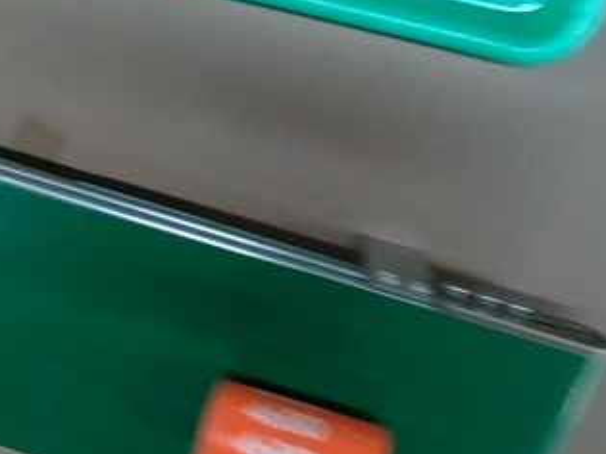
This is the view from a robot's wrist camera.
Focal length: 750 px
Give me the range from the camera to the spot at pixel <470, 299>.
Approximately 355 mm
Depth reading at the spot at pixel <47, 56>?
Approximately 387 mm
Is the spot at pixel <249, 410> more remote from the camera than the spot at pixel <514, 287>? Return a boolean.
False
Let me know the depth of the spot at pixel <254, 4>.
Approximately 371 mm
